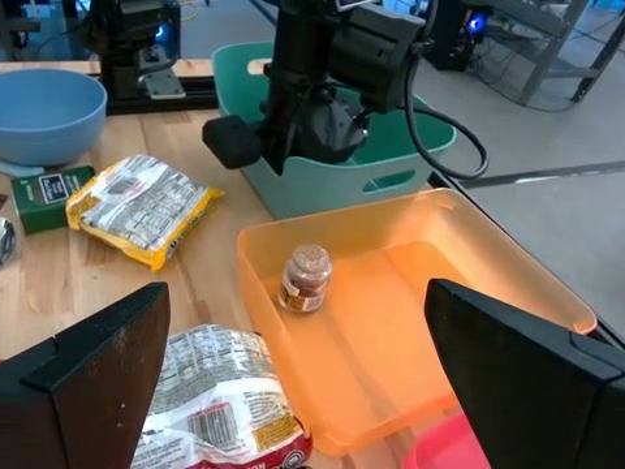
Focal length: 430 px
- If this picture were projected onto a screen, which side would the packet near <136, 207> be on for the audience in front: left or right?
- Left.
- Which vertical edge of the frame is the closest one to the packet near <136, 207>, left or right?
- Left.
